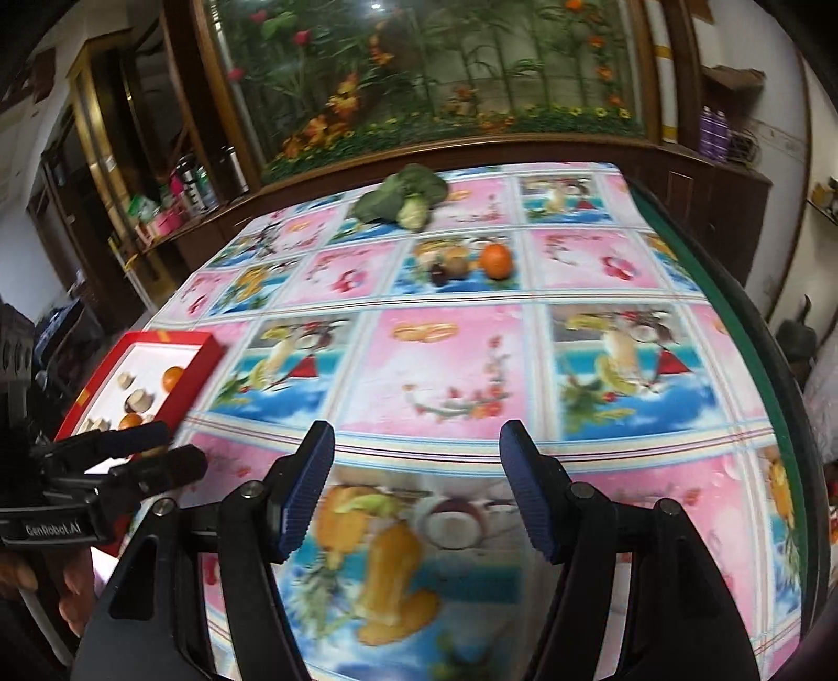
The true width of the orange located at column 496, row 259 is 0.030 m.
